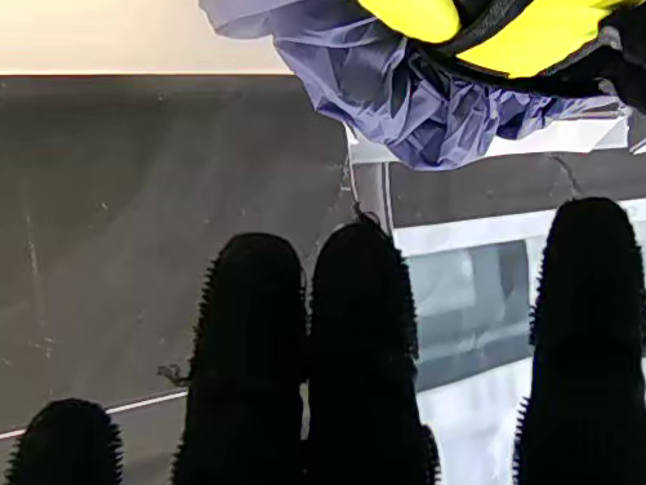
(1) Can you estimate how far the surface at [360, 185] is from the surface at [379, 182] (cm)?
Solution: 2.0
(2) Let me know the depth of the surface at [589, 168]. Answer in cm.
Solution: 74.1
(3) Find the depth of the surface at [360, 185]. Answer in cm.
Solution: 61.3
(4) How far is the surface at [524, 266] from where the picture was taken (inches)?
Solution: 27.4
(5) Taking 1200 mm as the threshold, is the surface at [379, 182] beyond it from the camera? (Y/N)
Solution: N
